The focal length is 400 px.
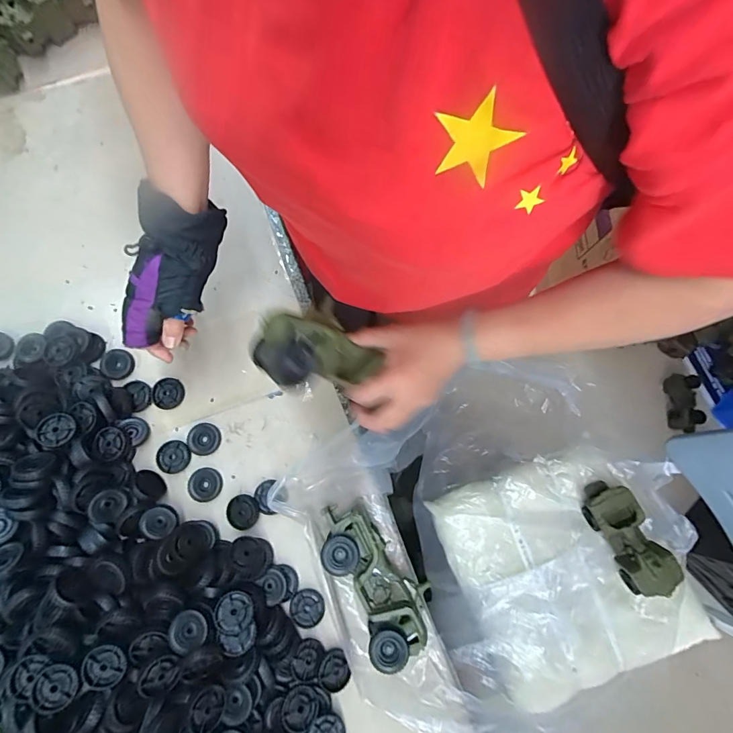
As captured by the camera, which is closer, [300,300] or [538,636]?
[300,300]

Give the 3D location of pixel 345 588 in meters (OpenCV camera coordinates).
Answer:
(-0.028, 0.290, 0.518)

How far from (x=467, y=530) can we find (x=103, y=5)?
837 mm

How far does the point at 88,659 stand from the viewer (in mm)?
429

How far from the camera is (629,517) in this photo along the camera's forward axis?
69.4 cm

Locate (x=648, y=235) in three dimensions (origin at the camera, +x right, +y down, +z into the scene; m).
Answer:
(0.158, -0.073, 0.222)

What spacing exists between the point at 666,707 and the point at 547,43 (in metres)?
2.018

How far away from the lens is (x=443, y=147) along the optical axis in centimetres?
18.8

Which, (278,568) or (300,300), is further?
(300,300)

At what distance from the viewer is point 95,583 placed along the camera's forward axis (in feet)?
1.509

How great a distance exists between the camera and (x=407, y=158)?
19.4cm

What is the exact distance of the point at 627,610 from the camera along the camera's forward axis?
704 mm

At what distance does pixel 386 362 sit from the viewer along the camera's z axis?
0.402 m

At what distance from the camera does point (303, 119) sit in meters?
0.191

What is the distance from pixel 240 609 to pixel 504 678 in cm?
48.5

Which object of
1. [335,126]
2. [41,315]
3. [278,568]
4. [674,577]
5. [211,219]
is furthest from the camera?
[674,577]

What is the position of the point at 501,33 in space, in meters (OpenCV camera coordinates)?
(0.052, -0.127, 0.151)

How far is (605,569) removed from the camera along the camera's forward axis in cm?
71.8

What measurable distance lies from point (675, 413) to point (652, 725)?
1072mm

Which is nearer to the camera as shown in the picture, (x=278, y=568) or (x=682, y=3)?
(x=682, y=3)

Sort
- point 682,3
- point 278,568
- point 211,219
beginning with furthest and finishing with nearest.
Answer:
point 278,568, point 211,219, point 682,3

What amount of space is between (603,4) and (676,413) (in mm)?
1524

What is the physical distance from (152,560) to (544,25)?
22.82 inches
